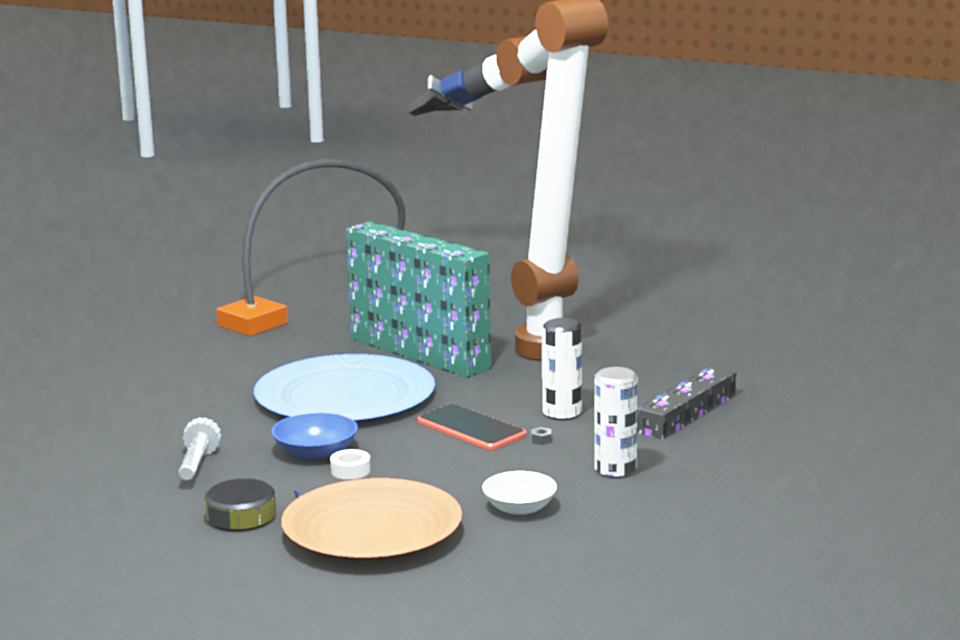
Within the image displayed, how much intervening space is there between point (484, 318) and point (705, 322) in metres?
0.410

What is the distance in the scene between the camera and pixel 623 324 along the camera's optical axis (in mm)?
2808

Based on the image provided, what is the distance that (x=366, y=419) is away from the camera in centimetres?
245.9

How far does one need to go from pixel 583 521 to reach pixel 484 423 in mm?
315

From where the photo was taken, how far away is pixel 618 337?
108.34 inches

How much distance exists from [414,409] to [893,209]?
131.0cm

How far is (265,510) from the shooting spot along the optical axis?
213.9 cm

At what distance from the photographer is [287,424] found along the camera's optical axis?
7.805 feet

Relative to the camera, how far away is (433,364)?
8.671 ft

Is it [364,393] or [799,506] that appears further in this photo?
[364,393]

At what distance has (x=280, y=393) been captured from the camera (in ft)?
8.303

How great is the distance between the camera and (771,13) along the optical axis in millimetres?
4660

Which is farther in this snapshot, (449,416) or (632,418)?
(449,416)

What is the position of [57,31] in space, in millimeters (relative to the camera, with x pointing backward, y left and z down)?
(-5414, 1288, -879)

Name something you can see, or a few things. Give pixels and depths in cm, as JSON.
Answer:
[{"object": "box", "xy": [685, 402], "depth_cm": 240.2}, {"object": "bowl", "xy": [314, 434], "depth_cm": 238.9}]

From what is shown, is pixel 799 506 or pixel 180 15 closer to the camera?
pixel 799 506

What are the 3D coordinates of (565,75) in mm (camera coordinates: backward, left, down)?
(-2487, -120, -342)

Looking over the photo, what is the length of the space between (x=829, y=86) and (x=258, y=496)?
2701 mm
